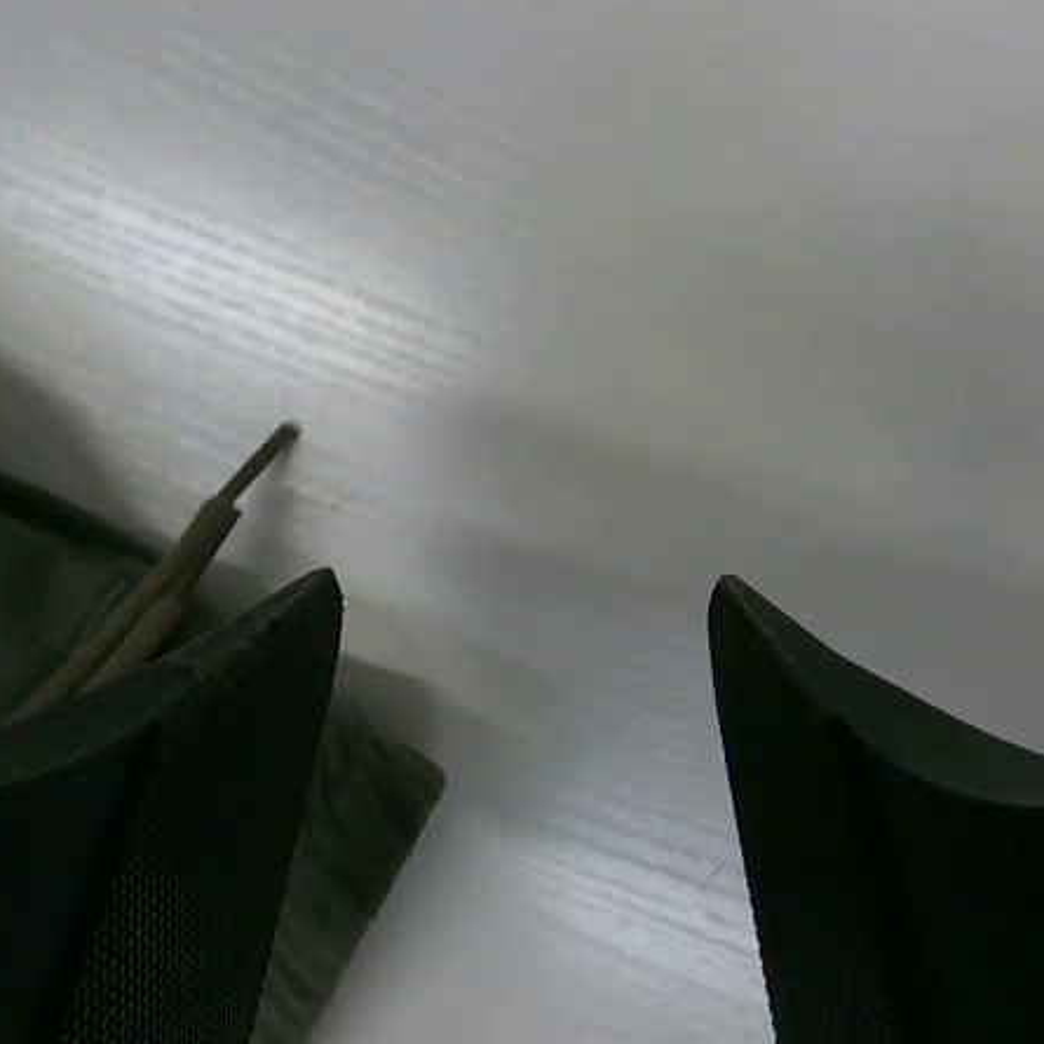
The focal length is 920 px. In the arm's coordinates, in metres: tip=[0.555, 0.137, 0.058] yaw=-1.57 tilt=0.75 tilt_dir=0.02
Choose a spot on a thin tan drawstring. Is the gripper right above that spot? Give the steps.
Thin tan drawstring: at (174, 557)
Where the gripper would land: (535, 542)
Offset right in the image ≈ -0.068 m
Offset up in the image ≈ 0.000 m
Image right, in the arm's axes = (cos(yaw), sin(yaw)) = (cos(-1.57), sin(-1.57)) = (0.001, -1.000)
Image up, in the arm's axes = (-sin(yaw), cos(yaw)) = (1.000, 0.001)
Move = offset right × image right + offset up × image up = -0.068 × (0.001, -1.000) + 0.000 × (1.000, 0.001) = (0.000, 0.068) m
New position = tip + move = (0.555, 0.137) + (0.000, 0.068) = (0.555, 0.205) m
Distance to move = √(0.000² + 0.068²) = 0.068 m
Lined up (within 0.02 m)? 0.068 ≥ 0.02, so no
